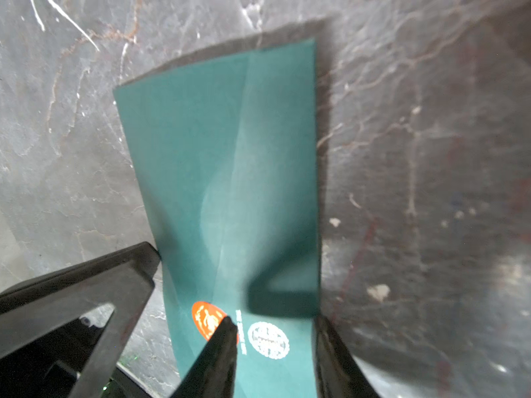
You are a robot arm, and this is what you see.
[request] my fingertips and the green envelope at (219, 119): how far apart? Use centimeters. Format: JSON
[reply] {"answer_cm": 8.2}
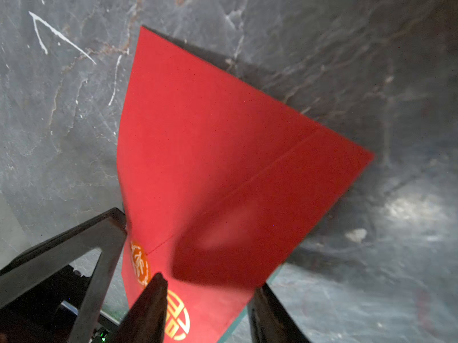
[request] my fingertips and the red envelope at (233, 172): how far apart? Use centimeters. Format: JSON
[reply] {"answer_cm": 5.2}
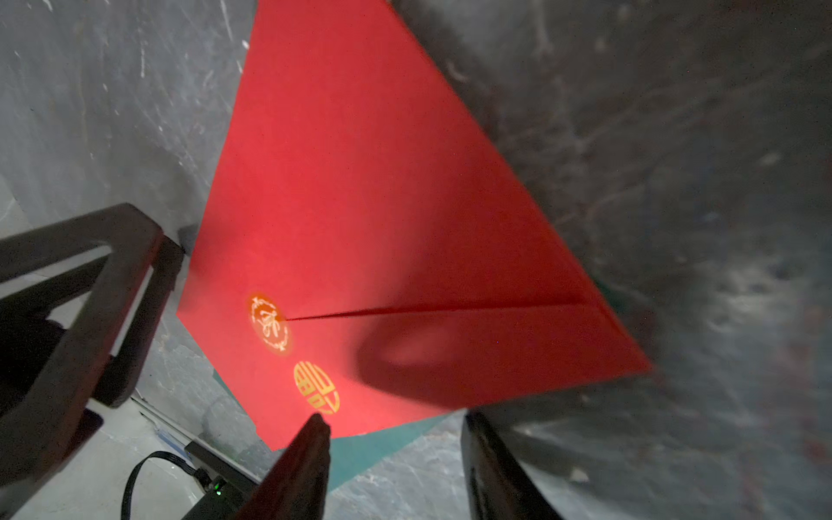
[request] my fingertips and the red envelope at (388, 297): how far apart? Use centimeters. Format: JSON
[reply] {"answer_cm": 4.0}
